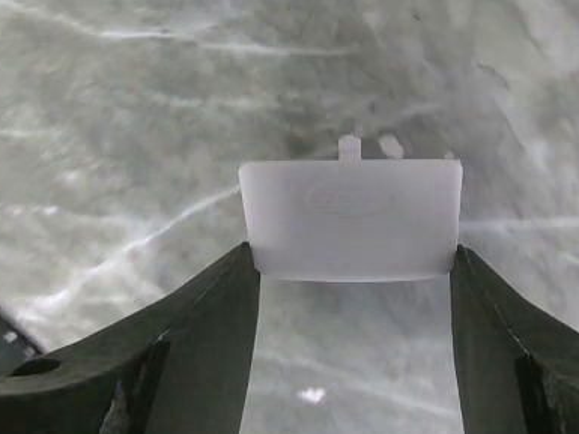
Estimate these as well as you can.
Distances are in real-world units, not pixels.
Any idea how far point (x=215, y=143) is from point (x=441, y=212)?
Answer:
60 mm
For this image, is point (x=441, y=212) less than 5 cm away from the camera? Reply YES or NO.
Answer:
NO
